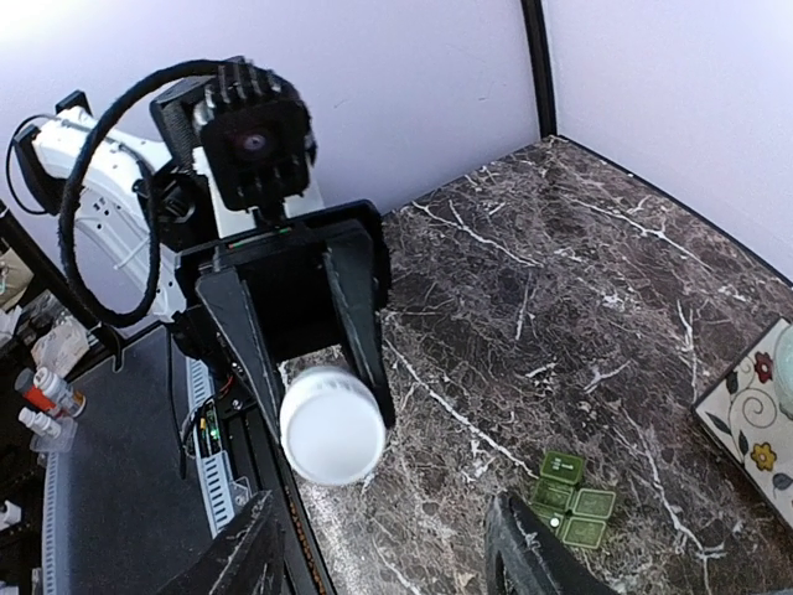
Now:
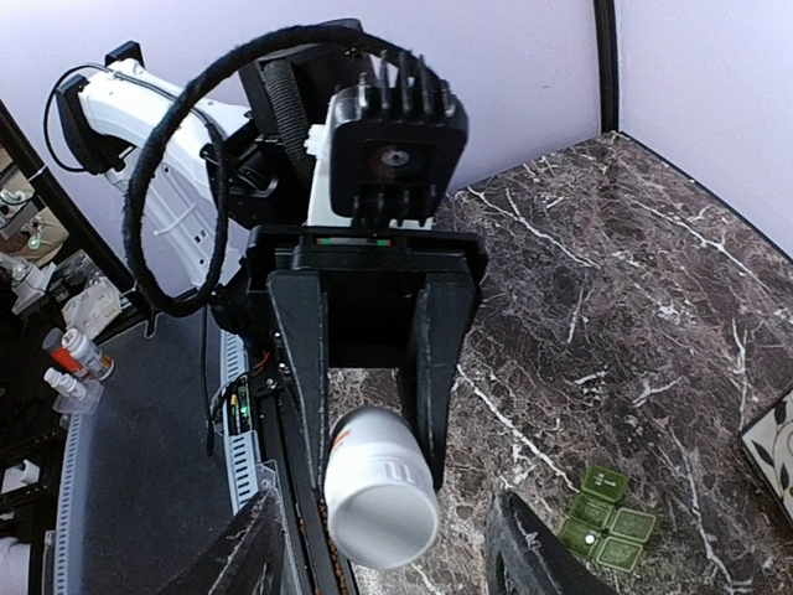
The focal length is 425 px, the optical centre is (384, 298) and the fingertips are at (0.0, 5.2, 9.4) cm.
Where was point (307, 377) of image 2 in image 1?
[247, 351]
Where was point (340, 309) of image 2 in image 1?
[268, 300]
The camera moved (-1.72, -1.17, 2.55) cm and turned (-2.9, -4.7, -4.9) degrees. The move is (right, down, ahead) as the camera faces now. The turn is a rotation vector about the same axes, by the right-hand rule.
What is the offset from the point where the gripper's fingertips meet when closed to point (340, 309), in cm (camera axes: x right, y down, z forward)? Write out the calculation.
In image 1: (268, 300)
Lens distortion: too large to triangulate
Depth ≈ 17.2 cm
Right of the camera = (x − centre x) × depth / focal length = (340 − 384) × 17.2 / 425 = -1.8 cm
Down from the camera = (y − centre y) × depth / focal length = (309 − 298) × 17.2 / 425 = 0.4 cm
Offset = (right, down, depth) − fingertips = (-1.8, 0.4, 17.2) − (0.0, 5.2, 9.4) = (-1.8, -4.8, 7.8) cm
Would closing now pinch that exact spot? no
